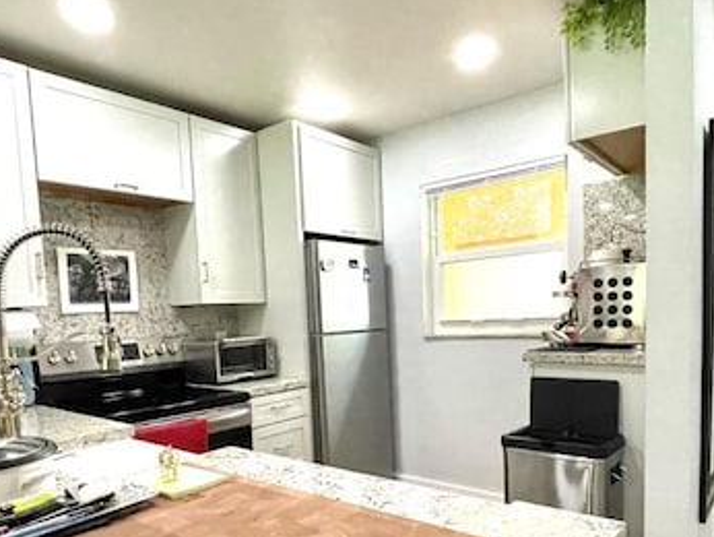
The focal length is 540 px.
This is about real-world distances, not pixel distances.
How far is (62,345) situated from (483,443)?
2.41m

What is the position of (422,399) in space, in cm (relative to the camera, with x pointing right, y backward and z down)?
(43, -346, 89)

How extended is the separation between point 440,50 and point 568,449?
72.3 inches

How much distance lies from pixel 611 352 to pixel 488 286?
4.56 feet

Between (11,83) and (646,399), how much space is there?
272 centimetres

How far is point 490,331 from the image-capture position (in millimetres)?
3214

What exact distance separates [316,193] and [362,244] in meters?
0.50

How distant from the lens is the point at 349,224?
11.4ft

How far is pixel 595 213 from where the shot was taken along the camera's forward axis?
283cm

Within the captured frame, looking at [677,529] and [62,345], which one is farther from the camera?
[62,345]

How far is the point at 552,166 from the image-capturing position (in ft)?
10.1

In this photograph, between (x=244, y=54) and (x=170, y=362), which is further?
(x=170, y=362)

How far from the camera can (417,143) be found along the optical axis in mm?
3623

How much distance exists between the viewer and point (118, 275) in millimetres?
2953

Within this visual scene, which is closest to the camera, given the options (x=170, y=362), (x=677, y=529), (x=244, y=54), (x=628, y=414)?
(x=677, y=529)

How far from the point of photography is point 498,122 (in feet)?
10.7

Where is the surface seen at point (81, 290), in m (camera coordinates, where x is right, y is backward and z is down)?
(-1.44, -2.81, 0.14)

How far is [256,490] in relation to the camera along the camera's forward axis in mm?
786

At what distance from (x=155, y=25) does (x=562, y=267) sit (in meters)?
2.28

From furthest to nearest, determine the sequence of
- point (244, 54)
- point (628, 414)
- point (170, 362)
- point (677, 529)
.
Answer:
1. point (170, 362)
2. point (244, 54)
3. point (628, 414)
4. point (677, 529)

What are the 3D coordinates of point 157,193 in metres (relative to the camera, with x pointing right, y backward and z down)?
(-1.02, -2.83, -0.35)

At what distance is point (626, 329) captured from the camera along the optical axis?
2243mm

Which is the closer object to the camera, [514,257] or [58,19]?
[58,19]
